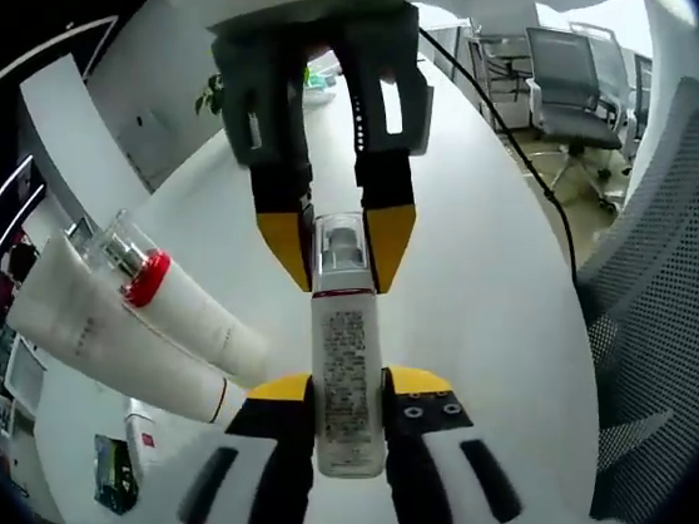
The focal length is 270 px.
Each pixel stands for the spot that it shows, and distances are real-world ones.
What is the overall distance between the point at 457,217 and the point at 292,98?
20.2 cm

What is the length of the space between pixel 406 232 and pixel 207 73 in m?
2.80

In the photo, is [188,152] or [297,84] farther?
[188,152]

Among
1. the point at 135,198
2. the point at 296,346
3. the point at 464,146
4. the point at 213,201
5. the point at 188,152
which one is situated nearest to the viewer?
the point at 296,346

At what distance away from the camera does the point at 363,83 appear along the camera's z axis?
8.3 centimetres

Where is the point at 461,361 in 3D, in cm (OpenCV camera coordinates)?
(7.6, 6.9, 16.1)

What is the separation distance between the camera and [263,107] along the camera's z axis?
9.1cm

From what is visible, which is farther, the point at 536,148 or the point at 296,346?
the point at 536,148

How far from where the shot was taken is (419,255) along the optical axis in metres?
0.23

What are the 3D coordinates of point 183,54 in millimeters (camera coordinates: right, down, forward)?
(-1624, -1991, 1576)

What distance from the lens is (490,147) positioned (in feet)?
1.01

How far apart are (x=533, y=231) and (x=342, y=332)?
20.9 centimetres

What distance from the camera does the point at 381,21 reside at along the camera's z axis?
69mm

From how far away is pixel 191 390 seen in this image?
137 mm

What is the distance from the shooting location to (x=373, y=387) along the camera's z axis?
9.4 cm

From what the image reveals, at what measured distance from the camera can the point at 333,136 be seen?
1.623ft

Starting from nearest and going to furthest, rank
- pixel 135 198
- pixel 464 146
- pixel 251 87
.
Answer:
pixel 251 87 < pixel 464 146 < pixel 135 198

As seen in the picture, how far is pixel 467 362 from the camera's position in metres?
0.16

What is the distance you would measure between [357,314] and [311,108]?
84.3 centimetres

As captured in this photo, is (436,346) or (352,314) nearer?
(352,314)

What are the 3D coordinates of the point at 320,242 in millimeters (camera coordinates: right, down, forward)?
(-14, -9, 126)

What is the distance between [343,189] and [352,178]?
0.03m

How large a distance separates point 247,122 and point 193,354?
0.15 m
